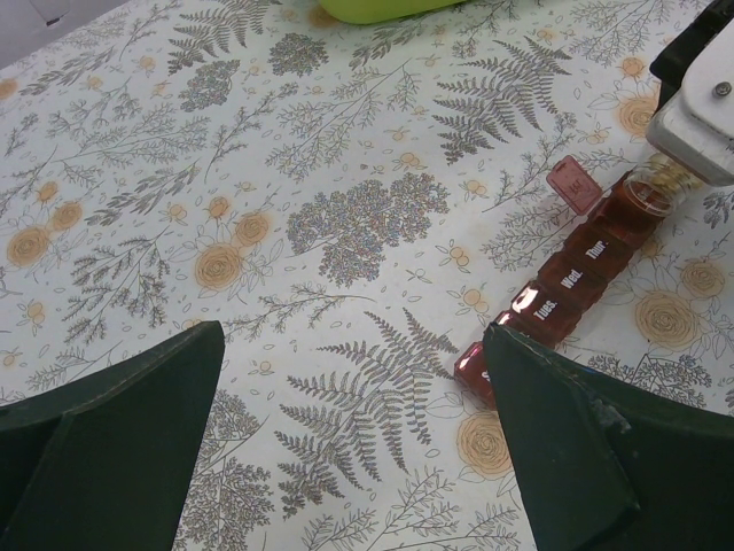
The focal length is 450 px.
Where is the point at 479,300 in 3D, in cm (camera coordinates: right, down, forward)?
(8.7, 1.5, 32.0)

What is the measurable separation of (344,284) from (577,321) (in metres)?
0.16

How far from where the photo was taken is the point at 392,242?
347 mm

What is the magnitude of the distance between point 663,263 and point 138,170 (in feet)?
1.43

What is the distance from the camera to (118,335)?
13.61 inches

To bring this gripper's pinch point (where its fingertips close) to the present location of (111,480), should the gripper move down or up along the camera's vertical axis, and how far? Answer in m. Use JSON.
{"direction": "down", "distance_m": 0.020}

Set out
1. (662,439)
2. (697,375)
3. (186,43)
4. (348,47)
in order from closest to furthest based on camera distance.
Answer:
1. (662,439)
2. (697,375)
3. (348,47)
4. (186,43)

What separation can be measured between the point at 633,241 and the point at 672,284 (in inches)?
1.61

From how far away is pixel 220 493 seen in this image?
29.2 centimetres

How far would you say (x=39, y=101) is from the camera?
460 millimetres

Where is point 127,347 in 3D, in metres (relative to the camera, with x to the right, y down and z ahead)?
(-0.176, 0.052, 0.341)

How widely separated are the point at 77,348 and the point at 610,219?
40.7 cm

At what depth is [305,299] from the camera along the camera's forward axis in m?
0.34

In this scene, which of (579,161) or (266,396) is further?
(579,161)

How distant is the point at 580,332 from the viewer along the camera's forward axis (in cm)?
30.3

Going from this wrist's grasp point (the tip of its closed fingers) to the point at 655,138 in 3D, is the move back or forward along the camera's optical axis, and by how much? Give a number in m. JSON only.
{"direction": "forward", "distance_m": 0.035}

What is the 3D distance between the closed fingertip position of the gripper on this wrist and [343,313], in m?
0.18

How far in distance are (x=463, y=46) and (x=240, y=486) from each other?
0.41 m

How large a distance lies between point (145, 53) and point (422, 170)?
12.94 inches

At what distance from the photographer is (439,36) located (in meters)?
0.42

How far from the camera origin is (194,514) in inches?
11.39

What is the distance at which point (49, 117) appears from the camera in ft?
1.47

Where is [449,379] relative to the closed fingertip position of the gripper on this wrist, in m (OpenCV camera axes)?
(0.062, 0.049, 0.153)

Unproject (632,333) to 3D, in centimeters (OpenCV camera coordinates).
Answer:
(18.4, 3.6, 29.8)

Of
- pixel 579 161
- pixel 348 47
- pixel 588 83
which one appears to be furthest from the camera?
pixel 348 47

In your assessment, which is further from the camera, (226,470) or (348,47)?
(348,47)
